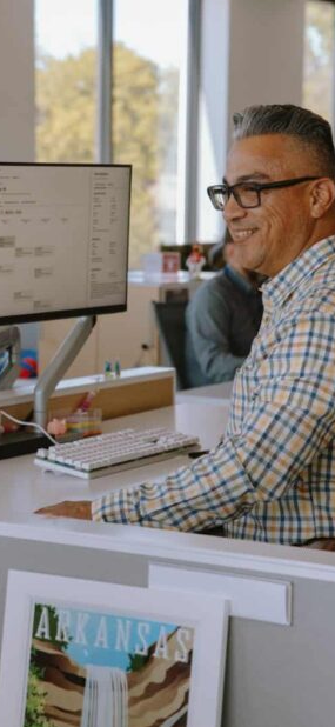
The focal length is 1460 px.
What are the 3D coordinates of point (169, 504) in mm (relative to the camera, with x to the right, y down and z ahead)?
(3, 206, 2148)

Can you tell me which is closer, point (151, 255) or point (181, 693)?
point (181, 693)

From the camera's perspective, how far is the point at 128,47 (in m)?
10.6

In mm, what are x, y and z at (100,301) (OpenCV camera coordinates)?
(-148, -136, 3235)

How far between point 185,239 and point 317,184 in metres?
9.26

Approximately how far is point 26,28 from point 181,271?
2.79 metres

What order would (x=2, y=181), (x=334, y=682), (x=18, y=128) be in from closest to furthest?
1. (x=334, y=682)
2. (x=2, y=181)
3. (x=18, y=128)

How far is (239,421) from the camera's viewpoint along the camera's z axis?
2.28 meters

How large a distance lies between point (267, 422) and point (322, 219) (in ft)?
1.27

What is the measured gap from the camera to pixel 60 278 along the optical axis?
311cm

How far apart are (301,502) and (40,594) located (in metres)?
0.42

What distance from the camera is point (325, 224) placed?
228cm

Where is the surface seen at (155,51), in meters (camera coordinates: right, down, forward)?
(-0.09, -2.33, 10.92)

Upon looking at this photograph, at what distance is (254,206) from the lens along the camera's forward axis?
7.43 feet

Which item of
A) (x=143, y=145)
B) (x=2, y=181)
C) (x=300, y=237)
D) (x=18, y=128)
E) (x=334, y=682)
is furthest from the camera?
(x=143, y=145)

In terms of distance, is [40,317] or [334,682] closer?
[334,682]

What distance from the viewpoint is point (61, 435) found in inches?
121

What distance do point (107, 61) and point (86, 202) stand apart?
24.3 ft

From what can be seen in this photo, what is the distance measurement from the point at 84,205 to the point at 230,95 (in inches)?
336

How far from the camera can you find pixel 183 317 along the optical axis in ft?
17.2

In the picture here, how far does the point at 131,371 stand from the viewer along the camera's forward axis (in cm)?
364

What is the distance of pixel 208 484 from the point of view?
2.11m

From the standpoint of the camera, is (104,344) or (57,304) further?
(104,344)
